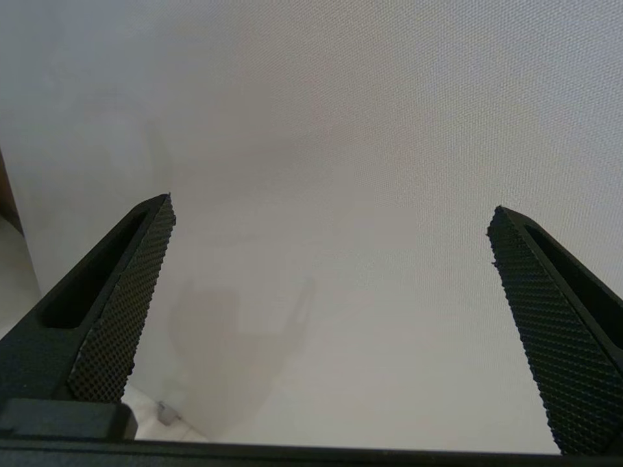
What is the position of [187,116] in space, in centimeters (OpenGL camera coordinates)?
(-10.0, 9.3, -32.3)

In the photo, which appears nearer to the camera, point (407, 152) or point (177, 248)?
point (407, 152)

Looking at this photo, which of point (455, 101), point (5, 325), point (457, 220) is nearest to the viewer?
point (455, 101)

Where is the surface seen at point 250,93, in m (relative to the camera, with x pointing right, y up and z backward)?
(-0.044, 0.097, -0.285)

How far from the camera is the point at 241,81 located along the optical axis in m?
0.281

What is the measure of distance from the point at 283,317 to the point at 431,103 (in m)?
0.274

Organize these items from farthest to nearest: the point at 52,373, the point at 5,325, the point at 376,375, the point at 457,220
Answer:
the point at 5,325, the point at 376,375, the point at 457,220, the point at 52,373

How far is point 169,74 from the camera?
30.6 centimetres

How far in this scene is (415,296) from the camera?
0.329 m

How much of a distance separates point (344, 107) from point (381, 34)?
0.049 meters

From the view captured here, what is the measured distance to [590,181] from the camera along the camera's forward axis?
0.728ft

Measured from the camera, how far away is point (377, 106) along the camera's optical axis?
0.819ft

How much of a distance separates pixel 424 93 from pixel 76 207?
0.441 metres

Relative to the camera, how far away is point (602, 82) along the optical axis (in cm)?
19.4

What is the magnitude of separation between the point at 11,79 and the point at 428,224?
43.0cm

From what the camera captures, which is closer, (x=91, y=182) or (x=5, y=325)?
(x=91, y=182)

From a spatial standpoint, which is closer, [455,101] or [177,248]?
[455,101]

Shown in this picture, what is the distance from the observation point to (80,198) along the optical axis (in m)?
0.479

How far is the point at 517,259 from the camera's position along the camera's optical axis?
0.110m

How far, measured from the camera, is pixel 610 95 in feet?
0.641

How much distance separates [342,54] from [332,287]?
0.199 metres

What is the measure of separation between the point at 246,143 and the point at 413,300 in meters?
0.180

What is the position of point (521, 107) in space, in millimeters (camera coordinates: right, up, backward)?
(107, 64, -215)
